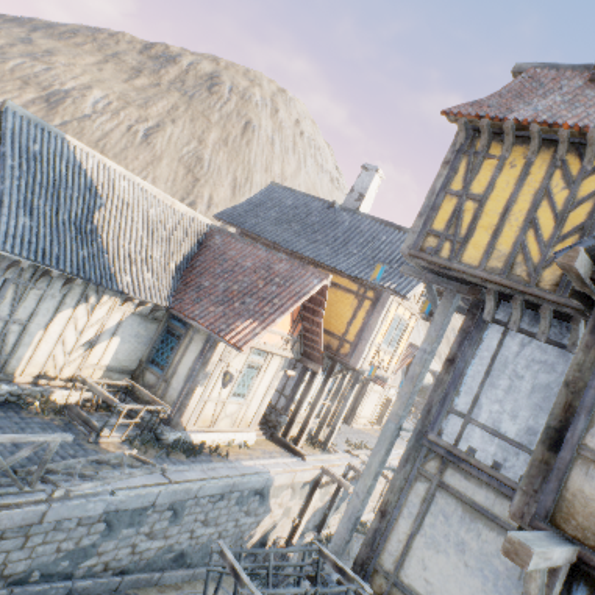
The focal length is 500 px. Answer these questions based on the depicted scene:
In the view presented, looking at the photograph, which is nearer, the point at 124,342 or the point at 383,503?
the point at 383,503

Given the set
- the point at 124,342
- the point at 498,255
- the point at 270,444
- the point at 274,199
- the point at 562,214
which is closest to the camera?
the point at 562,214

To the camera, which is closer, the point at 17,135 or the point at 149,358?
the point at 17,135

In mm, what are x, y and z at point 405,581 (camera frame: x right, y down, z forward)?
(1859, 4769, 8587)

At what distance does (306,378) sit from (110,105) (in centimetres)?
7543

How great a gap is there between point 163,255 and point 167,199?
215 centimetres

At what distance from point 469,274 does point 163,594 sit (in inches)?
426

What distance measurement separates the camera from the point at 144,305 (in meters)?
15.0

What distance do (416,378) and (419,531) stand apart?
2.66m

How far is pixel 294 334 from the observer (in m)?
17.5

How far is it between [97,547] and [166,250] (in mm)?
8368

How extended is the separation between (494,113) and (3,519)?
11203mm

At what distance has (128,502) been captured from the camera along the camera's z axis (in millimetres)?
11246

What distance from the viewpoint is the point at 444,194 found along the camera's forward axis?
9.66m

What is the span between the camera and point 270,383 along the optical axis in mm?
17825

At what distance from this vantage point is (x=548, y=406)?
7.94m

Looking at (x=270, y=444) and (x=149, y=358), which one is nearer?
(x=149, y=358)

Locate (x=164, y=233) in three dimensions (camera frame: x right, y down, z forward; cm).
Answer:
(-417, -210, 1641)

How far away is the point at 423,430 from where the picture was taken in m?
9.34

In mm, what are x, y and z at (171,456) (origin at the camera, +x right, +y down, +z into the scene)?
(-3291, 4199, 14030)

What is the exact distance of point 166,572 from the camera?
13.5 m

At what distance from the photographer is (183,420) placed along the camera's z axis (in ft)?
49.1

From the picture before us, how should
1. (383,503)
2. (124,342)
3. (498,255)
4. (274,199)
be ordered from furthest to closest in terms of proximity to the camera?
(274,199)
(124,342)
(383,503)
(498,255)
